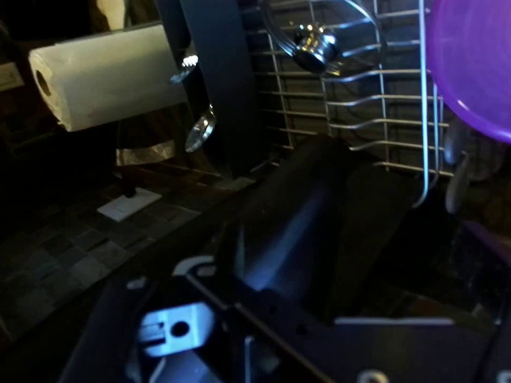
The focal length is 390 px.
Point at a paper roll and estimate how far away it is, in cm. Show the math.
Pixel: (102, 73)
Edge pixels: (96, 36), (118, 119)
Size in pixels = √((118 - 96)² + (119 - 36)²) = 86 px
True size ≈ 13.8 cm
Depth = focal length × true size / size in pixels = 390 × 13.8 / 86 = 62.6 cm
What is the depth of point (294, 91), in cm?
57.1
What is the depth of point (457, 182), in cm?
38.0
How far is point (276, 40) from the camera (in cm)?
49.6
